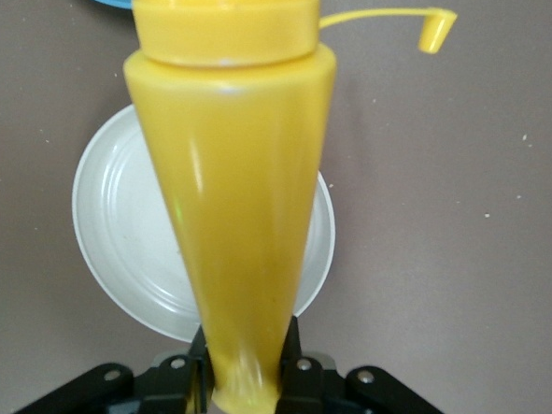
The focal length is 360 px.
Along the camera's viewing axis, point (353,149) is 26 centimeters out.
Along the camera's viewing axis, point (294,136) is 8 centimeters out.
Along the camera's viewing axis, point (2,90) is 28 centimeters out.
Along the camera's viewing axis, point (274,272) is 10 centimeters out.
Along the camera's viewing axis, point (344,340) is 30 centimeters out.
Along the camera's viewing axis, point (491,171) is 25 centimeters out.
